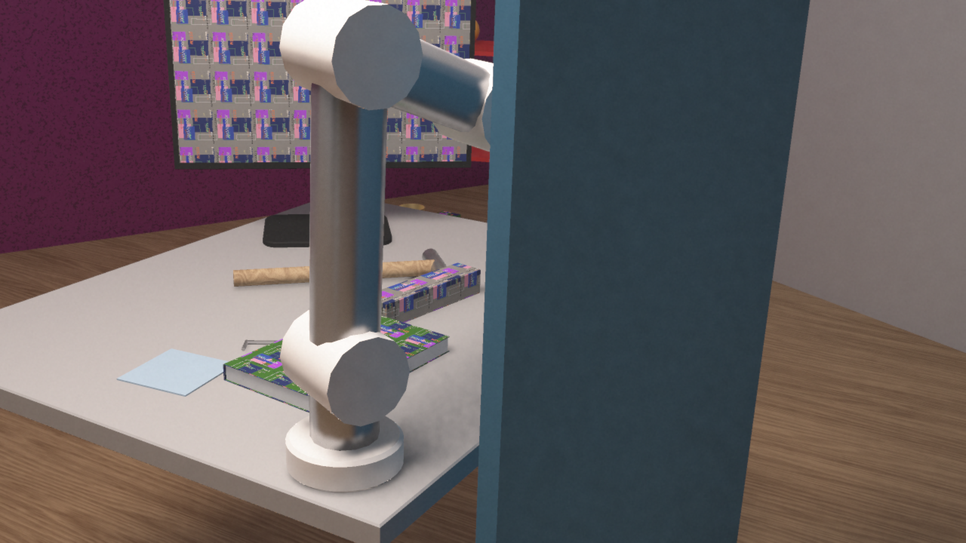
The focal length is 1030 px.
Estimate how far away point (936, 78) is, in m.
3.150
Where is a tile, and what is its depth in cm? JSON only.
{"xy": [176, 372], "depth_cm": 125.1}
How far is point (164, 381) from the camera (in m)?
1.228
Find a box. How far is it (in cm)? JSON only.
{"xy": [429, 292], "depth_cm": 146.0}
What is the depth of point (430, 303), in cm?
146.7
